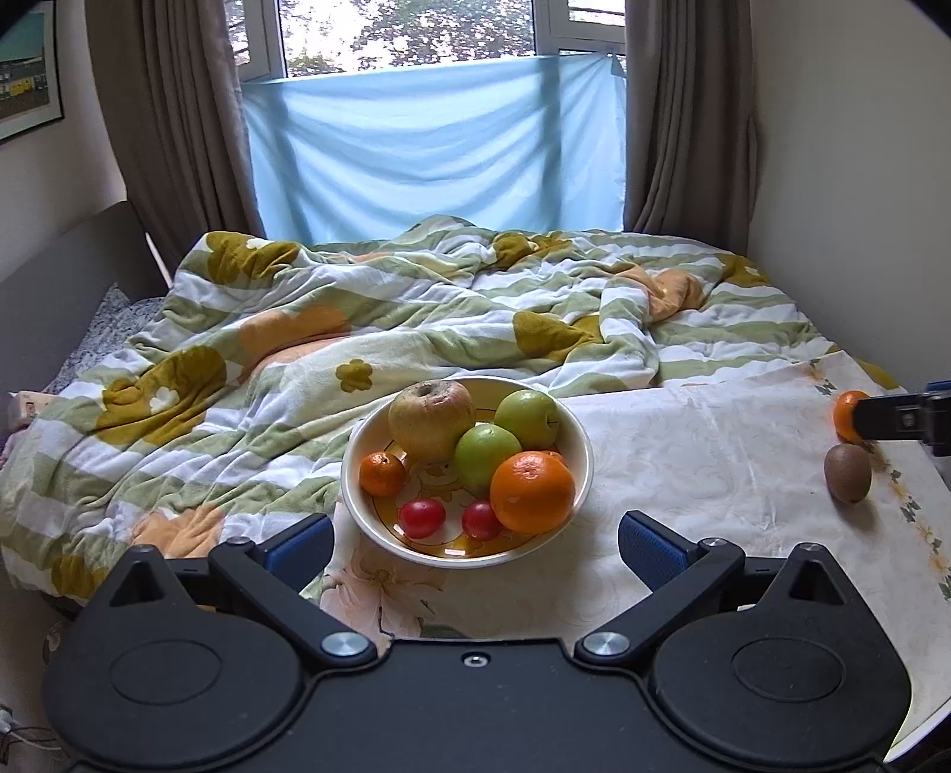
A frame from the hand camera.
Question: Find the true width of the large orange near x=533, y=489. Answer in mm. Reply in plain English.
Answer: The large orange near x=533, y=489: about 55 millimetres.

